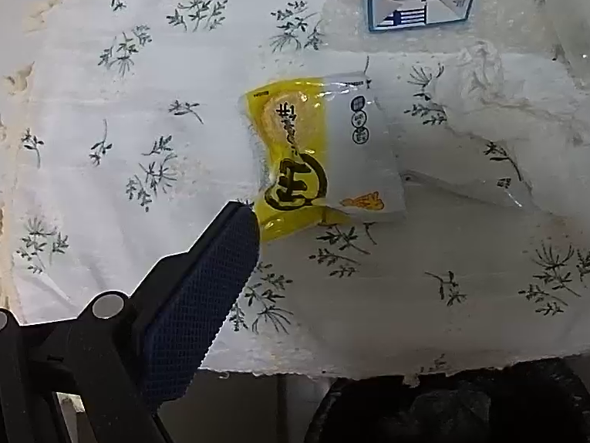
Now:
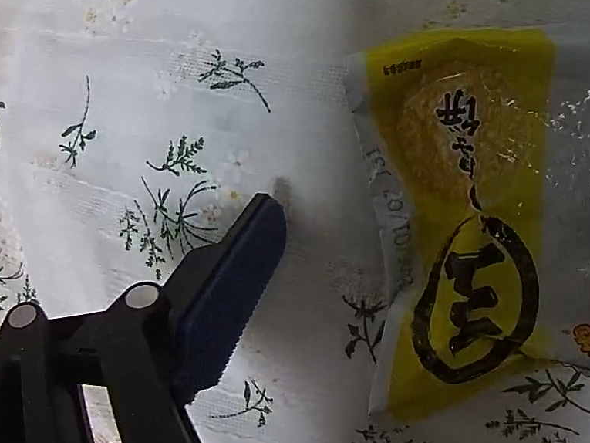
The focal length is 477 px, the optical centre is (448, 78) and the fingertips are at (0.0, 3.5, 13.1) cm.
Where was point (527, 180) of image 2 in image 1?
[318, 133]
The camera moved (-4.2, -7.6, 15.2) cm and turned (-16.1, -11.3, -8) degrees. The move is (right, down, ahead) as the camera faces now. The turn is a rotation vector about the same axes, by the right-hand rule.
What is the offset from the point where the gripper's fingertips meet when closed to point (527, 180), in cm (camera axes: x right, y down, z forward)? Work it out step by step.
Same point in image 1: (318, 133)
Lens distortion: small
Without the rotation = (318, 133) rotated by (16.1, 11.3, 8) degrees = (418, -13)
Parallax in y = -13 - 180 = -193 px
Pixels from centre = -13 - 78 = -91 px
Depth = (focal length * move down - pixels from centre * move ahead) / parallax = (477 * (-7.6) - (-91) * 15.2) / (-193) = (-3625.2 - (-1383.2)) / (-193) = -2242 / (-193) = 11.6 cm
Right of the camera = (x - centre x) * depth / focal length = (527 - 448) * 11.6 / 477 = 1.9 cm
Down from the camera = (y - centre y) * depth / focal length = (180 - 78) * 11.6 / 477 = 2.5 cm
From the fingertips = (right, down, depth) - fingertips = (1.9, 2.5, 11.6) - (0.0, 3.5, 13.1) = (1.9, -1.0, -1.5) cm
Is that point where the fingertips would close? maybe
